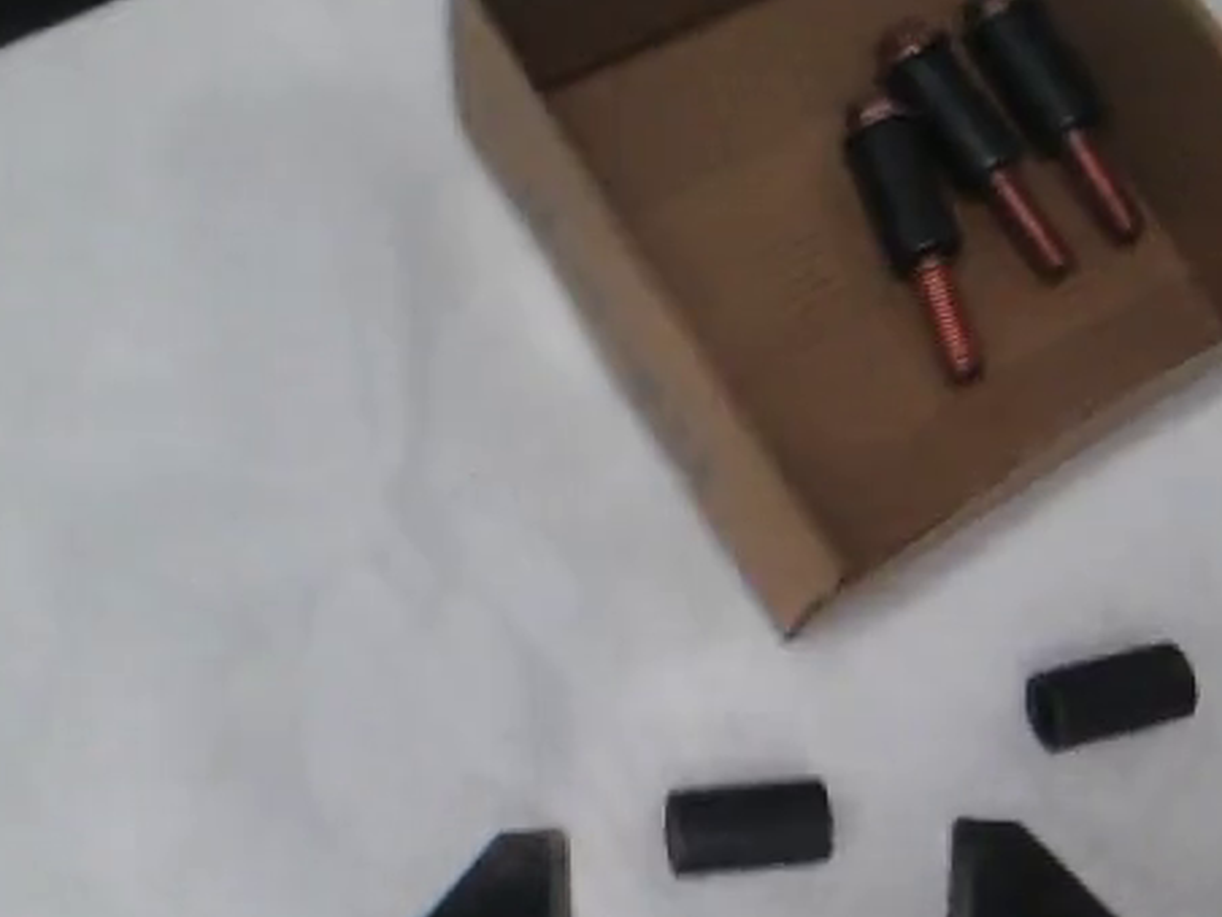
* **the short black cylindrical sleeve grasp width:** 0.7 in
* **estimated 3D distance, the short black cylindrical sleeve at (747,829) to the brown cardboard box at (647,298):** 4.1 in
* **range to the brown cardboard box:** 9.6 in
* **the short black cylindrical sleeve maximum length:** 1.3 in
